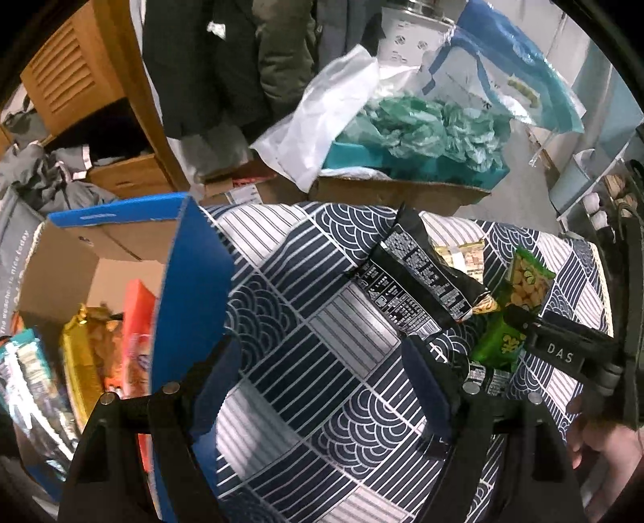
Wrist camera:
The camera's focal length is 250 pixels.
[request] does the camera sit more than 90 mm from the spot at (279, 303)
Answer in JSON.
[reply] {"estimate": true}
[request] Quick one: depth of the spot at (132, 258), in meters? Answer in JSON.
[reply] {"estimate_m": 0.228}
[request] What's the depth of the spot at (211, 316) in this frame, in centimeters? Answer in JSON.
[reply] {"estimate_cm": 18.4}
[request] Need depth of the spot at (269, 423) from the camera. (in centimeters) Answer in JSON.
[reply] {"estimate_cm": 17.4}
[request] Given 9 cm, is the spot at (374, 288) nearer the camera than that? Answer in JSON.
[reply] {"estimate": false}
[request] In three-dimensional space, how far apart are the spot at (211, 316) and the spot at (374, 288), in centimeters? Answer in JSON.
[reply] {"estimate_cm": 13.8}
